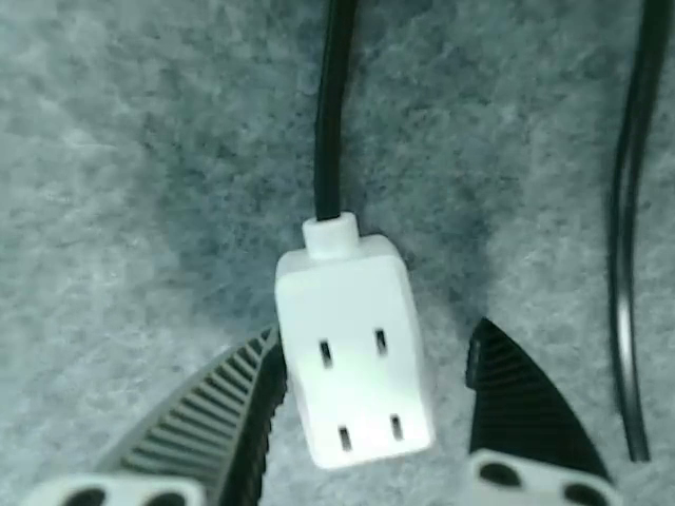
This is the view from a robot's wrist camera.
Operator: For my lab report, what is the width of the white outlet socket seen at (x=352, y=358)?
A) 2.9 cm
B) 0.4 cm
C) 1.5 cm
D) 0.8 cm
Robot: A
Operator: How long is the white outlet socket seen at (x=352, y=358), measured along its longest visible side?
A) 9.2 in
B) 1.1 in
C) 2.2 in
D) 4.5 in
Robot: C
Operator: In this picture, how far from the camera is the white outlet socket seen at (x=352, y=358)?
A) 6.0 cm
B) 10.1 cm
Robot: B
